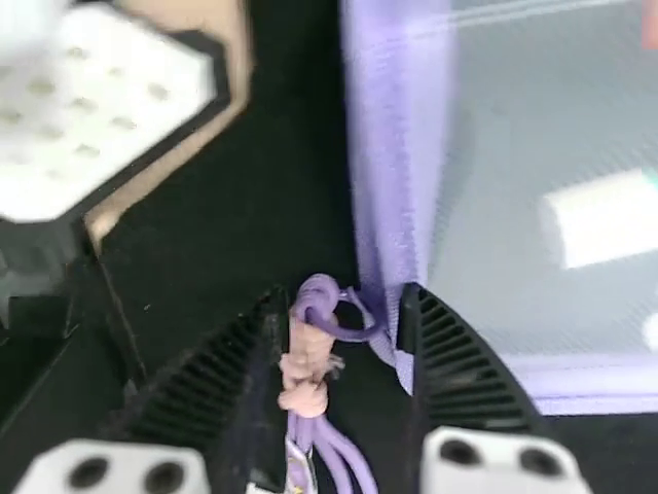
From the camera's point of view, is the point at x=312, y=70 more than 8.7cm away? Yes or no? yes
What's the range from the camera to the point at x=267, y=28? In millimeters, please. about 111mm
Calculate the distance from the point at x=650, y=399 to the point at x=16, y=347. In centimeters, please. about 21.1cm
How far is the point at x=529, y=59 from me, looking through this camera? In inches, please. about 4.3in
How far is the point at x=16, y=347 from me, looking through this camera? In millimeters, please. about 143mm
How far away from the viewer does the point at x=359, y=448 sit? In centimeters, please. about 18.4cm
